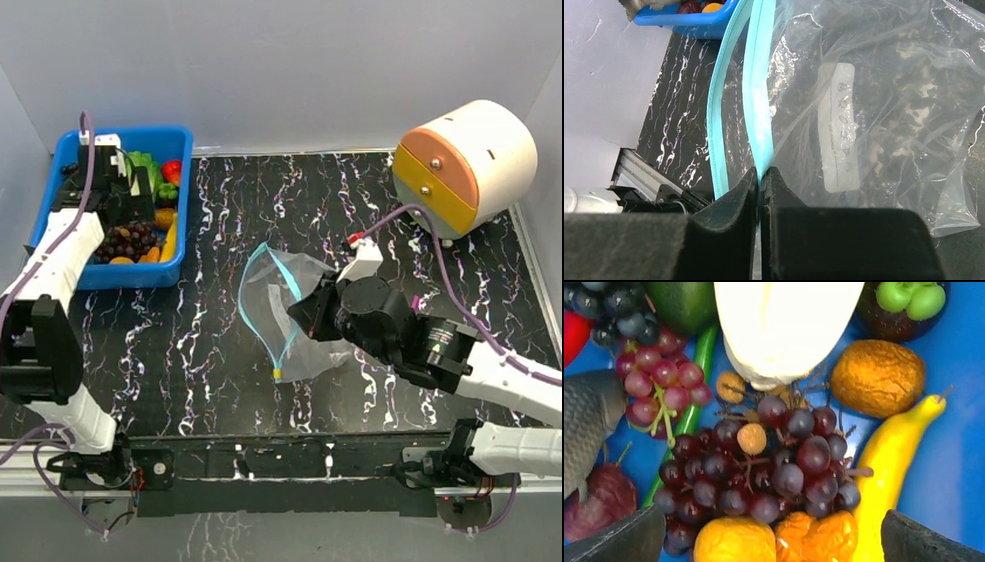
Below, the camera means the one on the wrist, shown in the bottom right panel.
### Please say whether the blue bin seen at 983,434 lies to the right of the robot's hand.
Yes.

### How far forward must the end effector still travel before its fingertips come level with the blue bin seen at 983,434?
~2.2 inches.

